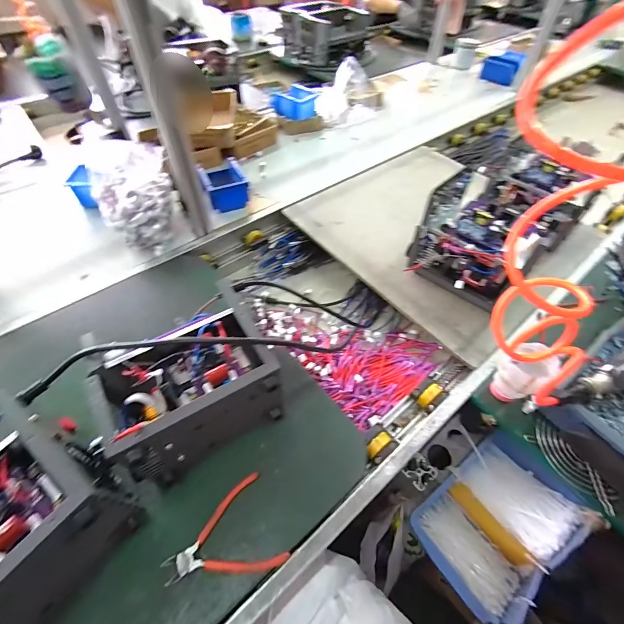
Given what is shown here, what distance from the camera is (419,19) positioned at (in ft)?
5.939

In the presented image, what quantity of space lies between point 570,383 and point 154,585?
61.6cm

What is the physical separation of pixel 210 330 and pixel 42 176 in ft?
3.236

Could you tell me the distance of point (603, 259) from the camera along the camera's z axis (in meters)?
0.755

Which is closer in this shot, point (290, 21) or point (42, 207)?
point (42, 207)

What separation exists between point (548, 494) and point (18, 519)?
698mm

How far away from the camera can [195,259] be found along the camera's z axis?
73.2cm

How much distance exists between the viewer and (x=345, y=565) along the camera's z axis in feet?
1.736

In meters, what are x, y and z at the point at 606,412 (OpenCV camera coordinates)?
(0.444, 0.152, 0.486)

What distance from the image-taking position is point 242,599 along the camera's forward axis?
38.8 cm

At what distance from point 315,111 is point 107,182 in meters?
0.750

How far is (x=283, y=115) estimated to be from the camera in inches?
43.30

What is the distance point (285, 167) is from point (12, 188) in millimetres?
794

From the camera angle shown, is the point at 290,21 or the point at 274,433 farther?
the point at 290,21

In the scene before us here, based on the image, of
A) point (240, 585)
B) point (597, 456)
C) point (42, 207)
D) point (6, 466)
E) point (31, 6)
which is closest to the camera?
point (6, 466)

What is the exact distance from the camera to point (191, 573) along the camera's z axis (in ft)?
1.301

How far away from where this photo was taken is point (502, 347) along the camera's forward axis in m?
0.405

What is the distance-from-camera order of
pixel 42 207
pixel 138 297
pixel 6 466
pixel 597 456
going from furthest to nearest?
pixel 42 207, pixel 138 297, pixel 597 456, pixel 6 466

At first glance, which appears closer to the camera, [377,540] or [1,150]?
[377,540]

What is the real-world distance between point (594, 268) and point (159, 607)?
102.0cm

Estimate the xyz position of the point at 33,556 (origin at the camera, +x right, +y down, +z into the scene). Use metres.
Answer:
(-0.255, 0.225, 0.296)

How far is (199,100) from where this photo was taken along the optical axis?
1243mm

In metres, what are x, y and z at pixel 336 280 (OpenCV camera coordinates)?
(0.062, -0.081, 0.815)
